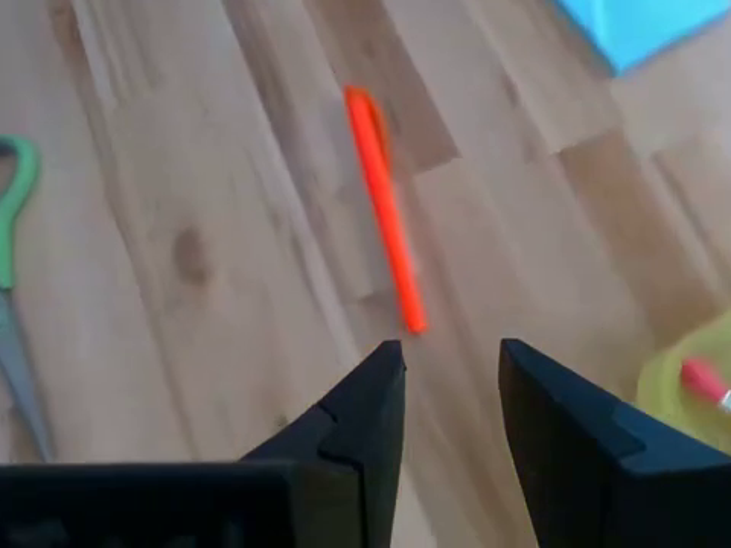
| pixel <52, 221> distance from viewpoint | 28.7 centimetres |
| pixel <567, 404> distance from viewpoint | 7.1 centimetres |
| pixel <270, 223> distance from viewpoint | 26.6 centimetres |
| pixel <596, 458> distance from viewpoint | 6.0 centimetres |
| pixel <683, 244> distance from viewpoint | 22.6 centimetres |
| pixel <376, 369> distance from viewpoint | 8.8 centimetres |
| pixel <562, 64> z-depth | 26.0 centimetres |
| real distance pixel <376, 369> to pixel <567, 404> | 3.3 centimetres |
